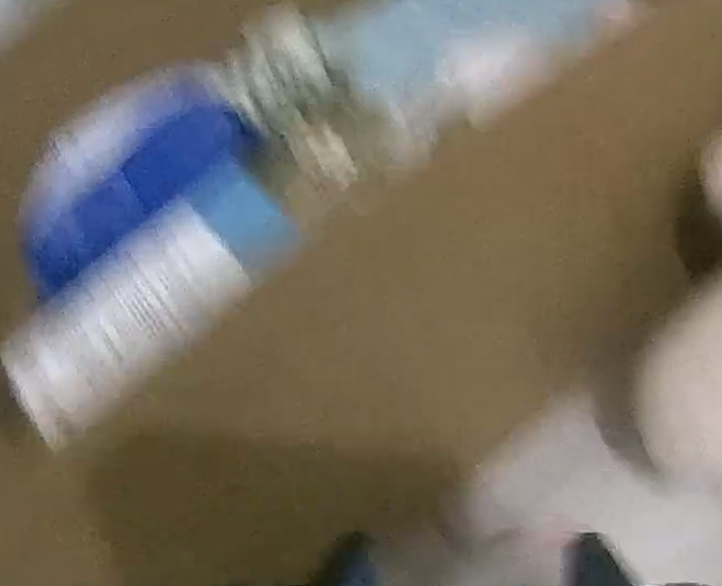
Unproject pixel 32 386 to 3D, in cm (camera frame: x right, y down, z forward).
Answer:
(-12.8, 3.3, 29.4)

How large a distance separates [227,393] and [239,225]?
152 mm

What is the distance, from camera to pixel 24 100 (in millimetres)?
357

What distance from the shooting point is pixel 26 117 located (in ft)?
1.19

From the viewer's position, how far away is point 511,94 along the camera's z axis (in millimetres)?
176

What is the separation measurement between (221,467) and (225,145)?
202mm

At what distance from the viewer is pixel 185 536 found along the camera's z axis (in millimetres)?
180

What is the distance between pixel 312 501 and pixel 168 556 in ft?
0.13

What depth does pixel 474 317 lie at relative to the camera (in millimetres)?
202

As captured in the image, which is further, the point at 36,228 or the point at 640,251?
the point at 36,228

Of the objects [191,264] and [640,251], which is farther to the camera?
[191,264]

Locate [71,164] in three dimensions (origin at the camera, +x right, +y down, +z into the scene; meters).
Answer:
(-0.132, -0.059, 0.349)

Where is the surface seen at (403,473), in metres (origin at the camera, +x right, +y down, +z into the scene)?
(0.011, 0.049, 0.216)

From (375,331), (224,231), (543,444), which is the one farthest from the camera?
(224,231)

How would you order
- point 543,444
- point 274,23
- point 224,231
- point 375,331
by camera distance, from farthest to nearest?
point 274,23, point 224,231, point 543,444, point 375,331

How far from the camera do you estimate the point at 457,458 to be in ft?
0.74

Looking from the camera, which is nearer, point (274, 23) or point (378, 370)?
point (378, 370)

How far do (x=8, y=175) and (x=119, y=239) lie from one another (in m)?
0.09

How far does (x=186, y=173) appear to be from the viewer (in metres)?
0.34

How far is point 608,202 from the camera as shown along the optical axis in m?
0.21

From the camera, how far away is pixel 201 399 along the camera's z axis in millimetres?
164

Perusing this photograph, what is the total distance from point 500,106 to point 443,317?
5.2cm

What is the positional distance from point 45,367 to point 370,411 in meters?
0.16
